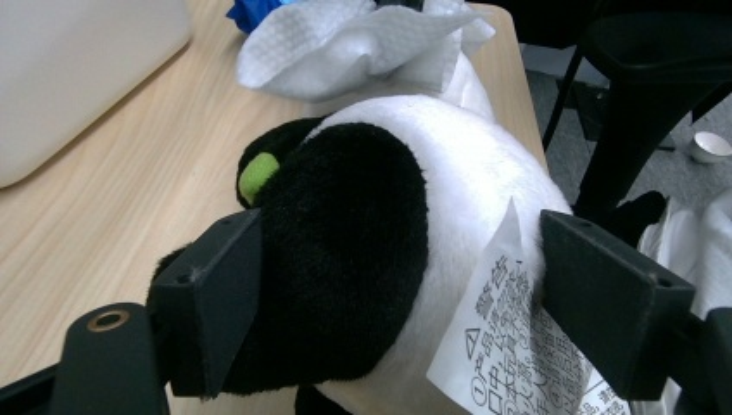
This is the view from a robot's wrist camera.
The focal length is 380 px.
How far does the camera sit from the penguin at (363,227)?
91 mm
Distance of the spot at pixel (522,395) from the lens?
82 mm
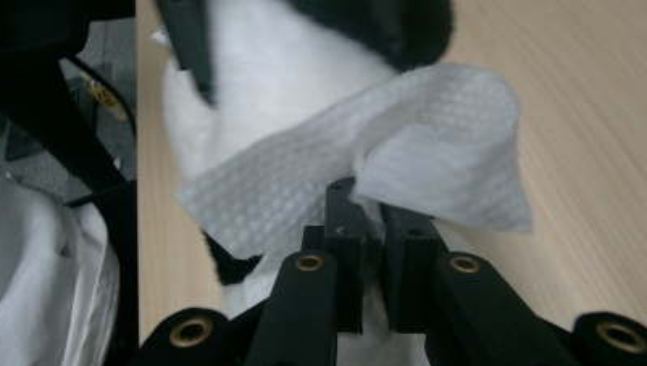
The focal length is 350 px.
How far does the camera sit from the white wet wipe at (376,163)?
94 mm
Distance of the spot at pixel (392,324) from the lens?
80 mm
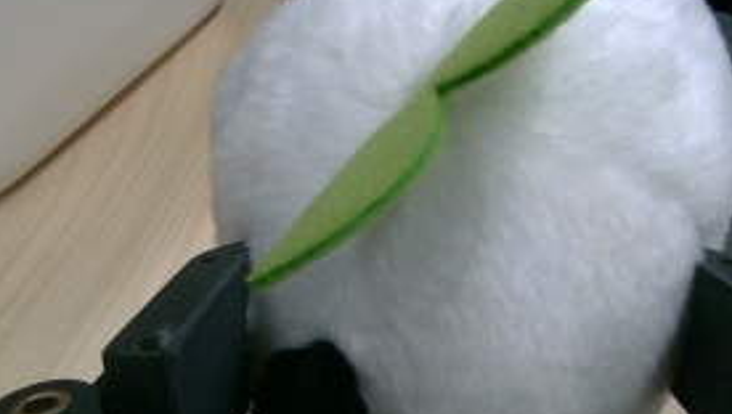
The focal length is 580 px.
How far does the camera sit from the spot at pixel (401,49)?
87 mm
Distance of the spot at pixel (545,229) from the lens?
77 mm
